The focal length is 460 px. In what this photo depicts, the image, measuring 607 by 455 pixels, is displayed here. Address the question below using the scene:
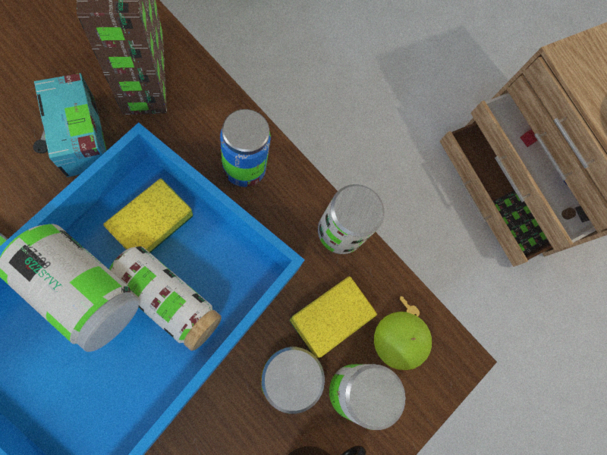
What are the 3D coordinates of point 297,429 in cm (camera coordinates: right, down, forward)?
(-0.9, 27.6, 62.8)

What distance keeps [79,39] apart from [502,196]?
134.8cm

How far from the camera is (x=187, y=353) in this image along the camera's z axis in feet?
2.077

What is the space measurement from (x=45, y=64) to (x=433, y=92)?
4.371ft

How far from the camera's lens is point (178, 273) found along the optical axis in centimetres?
66.2

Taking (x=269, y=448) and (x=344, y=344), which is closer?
(x=269, y=448)

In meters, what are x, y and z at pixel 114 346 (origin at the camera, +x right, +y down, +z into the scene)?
(-0.255, 0.161, 0.623)

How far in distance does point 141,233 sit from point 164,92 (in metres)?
0.232

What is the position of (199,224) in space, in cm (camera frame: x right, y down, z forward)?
(-15.5, -0.5, 68.7)

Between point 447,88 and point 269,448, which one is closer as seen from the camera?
point 269,448

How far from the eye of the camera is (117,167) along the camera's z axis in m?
0.651

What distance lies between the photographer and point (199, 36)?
63.85 inches

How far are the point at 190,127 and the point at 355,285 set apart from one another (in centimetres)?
35.9

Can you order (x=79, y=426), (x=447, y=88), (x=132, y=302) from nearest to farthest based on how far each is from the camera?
(x=132, y=302) < (x=79, y=426) < (x=447, y=88)

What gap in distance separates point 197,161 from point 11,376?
1.257 ft

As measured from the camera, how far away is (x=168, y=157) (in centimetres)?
63.3

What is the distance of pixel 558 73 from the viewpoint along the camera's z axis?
4.065 feet

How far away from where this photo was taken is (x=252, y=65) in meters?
1.618

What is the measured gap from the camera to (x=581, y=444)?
1.405 metres

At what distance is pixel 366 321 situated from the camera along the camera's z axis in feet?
2.114

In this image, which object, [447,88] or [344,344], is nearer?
[344,344]

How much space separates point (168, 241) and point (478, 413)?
1.151 meters

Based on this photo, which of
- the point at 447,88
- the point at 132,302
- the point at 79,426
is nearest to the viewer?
the point at 132,302
